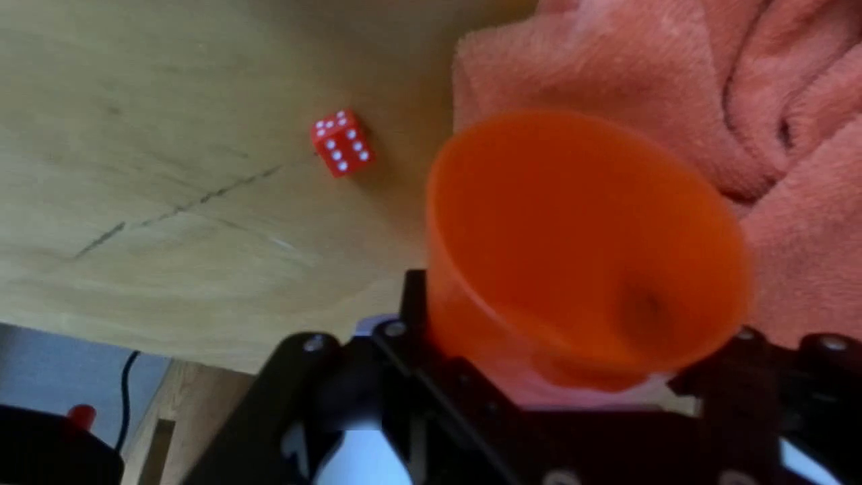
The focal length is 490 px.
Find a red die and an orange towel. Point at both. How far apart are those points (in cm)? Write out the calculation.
Red die: pixel (339, 142), depth ≈ 15.0 cm
Orange towel: pixel (749, 76), depth ≈ 15.7 cm
Gap across the image ≈ 13.1 cm
Depth gap = 15.7 − 15.0 = 0.7 cm
Distance = √(gap across the image² + depth gap²) = √(13.1² + 0.7²) = 13.1 cm
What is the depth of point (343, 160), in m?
0.153
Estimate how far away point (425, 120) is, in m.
0.170
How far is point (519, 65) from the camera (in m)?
0.141
